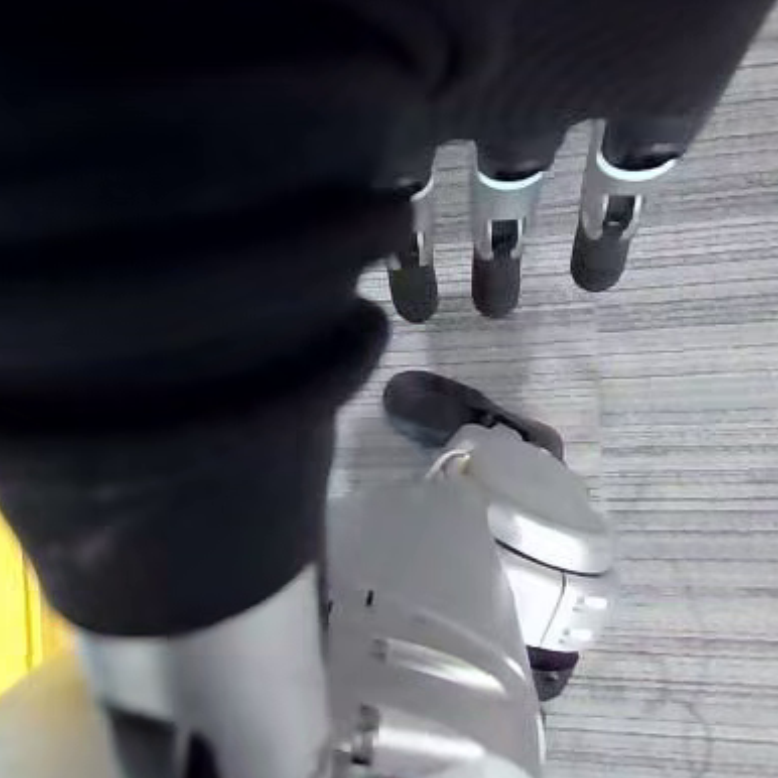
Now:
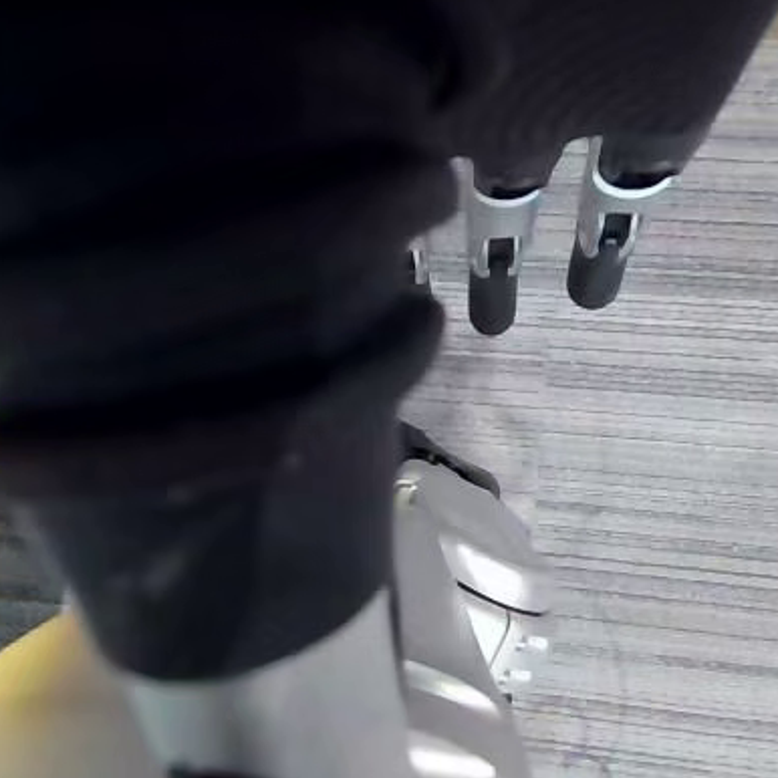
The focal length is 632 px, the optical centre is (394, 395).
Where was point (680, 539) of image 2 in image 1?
[756, 470]
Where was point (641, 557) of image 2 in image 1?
[717, 492]
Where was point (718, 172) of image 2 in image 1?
[761, 79]
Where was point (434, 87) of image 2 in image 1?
on the gripper
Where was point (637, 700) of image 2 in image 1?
[726, 633]
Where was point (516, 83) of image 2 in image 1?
on the gripper
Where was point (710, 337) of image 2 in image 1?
[768, 258]
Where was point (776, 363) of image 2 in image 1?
out of view
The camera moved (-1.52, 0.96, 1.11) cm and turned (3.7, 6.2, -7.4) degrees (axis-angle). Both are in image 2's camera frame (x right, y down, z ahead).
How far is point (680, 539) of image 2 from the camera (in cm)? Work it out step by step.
In image 1: (756, 470)
Lens distortion: small
Corrected for the turn = (756, 470) rotated by (-3.7, -6.2, 7.4) degrees = (659, 547)
Parallax in x = 659 − 680 = -21 px
Pixels from centre = 659 − 394 = 265 px
Depth = (focal length × move right − pixels from centre × move ahead) / parallax = (632 × (-1.52) − 265 × 1.11) / (-21) = (-960.64 − 294.15) / (-21) = -1254.79 / (-21) = 59.8 cm
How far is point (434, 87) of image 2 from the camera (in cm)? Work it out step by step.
In image 1: it moves with the camera, so can't triangulate
Depth by eye ≈ 6.7 cm
